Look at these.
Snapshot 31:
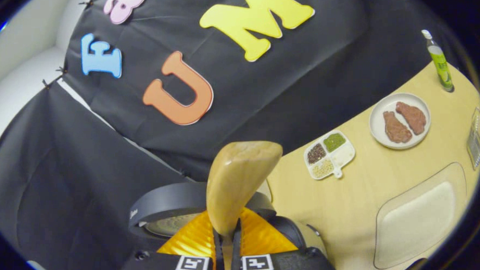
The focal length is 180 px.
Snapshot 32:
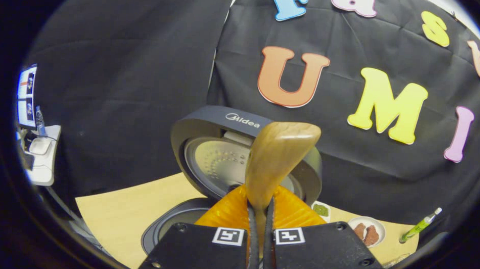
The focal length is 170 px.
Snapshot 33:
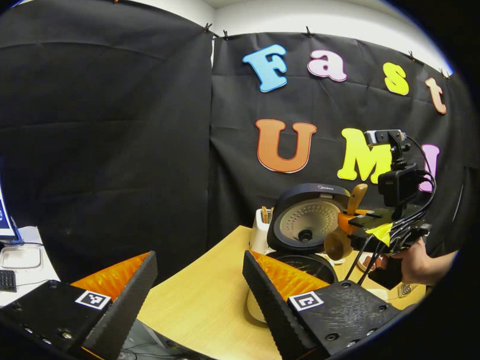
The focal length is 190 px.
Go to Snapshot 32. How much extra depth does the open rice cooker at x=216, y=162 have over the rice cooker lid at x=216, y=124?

7.7 centimeters.

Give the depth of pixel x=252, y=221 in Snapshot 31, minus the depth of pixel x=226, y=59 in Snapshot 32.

-66.9 centimeters.

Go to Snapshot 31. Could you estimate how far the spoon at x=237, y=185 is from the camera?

8.9 centimeters.

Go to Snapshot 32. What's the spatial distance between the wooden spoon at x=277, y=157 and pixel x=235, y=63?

80.0 centimeters.

